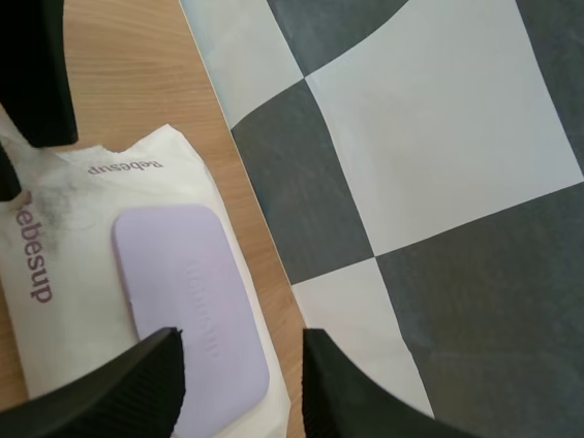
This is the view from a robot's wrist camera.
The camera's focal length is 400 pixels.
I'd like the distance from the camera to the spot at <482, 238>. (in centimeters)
24.2 cm.

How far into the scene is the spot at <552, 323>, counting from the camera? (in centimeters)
21.6 cm.

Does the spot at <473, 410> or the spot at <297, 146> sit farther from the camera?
The spot at <297, 146>.

